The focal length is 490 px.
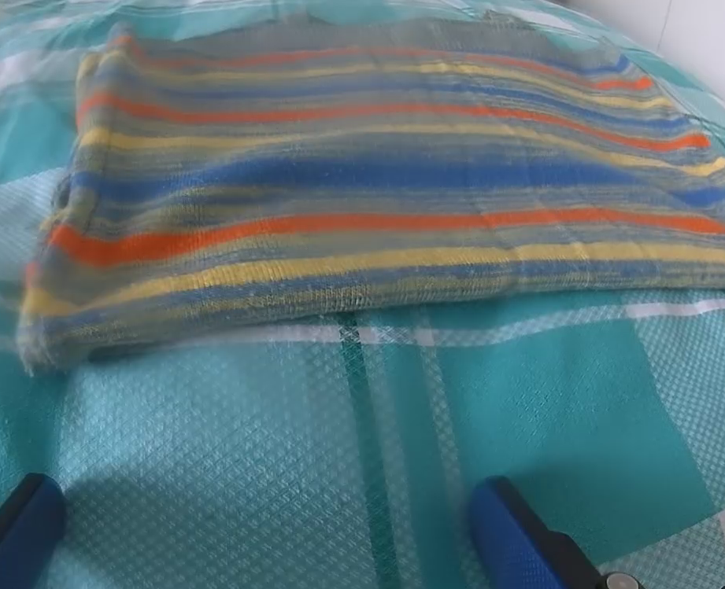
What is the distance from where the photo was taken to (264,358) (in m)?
0.116

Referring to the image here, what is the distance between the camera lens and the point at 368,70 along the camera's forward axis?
10.04 inches

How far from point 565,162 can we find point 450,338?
132mm

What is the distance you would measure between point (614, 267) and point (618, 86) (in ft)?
0.808

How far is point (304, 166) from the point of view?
175mm

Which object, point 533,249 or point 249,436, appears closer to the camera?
point 249,436

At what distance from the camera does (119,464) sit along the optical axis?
0.091m

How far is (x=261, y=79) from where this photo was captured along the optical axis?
0.232 m

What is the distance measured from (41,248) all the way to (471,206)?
146 mm

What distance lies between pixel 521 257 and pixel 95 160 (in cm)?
15.7

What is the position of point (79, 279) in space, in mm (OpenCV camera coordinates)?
(-79, -6, 121)

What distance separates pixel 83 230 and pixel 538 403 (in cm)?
14.5

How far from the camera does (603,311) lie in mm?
150

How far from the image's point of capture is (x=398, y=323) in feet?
0.435

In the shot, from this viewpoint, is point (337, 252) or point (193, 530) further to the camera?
point (337, 252)

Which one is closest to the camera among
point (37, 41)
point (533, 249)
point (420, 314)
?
point (420, 314)

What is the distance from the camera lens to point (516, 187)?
18.7 centimetres

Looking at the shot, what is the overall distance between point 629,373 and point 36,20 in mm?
605

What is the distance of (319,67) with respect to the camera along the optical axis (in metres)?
0.252

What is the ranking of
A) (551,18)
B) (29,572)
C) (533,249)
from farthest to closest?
1. (551,18)
2. (533,249)
3. (29,572)

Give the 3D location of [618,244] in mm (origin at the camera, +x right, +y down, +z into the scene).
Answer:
(102, -21, 172)

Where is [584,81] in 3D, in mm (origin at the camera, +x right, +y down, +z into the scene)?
(173, -160, 313)

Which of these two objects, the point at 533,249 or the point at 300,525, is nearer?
the point at 300,525
